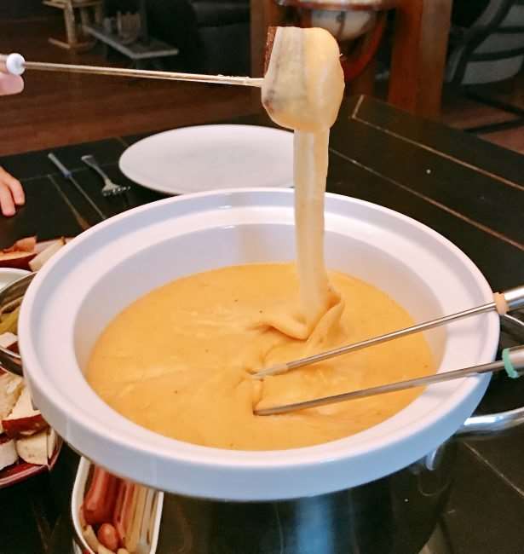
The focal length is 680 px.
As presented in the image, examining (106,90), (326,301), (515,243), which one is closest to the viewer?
(326,301)

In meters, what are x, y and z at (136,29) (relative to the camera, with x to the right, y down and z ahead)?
(-0.79, -1.57, 4.28)

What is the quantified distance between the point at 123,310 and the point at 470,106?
3254 mm

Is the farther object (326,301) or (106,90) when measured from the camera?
(106,90)

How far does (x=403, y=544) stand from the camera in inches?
18.5

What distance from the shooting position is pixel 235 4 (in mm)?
3775

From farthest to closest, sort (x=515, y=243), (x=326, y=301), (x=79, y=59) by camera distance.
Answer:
(x=79, y=59) > (x=515, y=243) > (x=326, y=301)

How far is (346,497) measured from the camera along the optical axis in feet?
1.29

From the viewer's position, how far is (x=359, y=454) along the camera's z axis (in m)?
0.36

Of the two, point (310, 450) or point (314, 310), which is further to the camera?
point (314, 310)

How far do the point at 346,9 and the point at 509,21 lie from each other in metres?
1.23

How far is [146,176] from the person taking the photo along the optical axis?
1072 millimetres

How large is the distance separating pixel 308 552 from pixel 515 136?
10.0ft

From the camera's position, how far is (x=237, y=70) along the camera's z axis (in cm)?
402

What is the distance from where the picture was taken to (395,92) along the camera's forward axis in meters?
2.28

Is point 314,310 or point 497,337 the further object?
point 314,310

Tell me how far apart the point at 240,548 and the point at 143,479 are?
0.28 ft

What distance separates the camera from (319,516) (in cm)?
40

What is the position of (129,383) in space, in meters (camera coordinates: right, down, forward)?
(-0.10, 0.08, 0.53)

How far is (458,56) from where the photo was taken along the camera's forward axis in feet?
10.1

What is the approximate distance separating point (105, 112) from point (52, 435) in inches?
128

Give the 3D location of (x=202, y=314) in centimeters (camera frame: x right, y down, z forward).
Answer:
(-6, 3, 62)

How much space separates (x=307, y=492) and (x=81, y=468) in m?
0.16
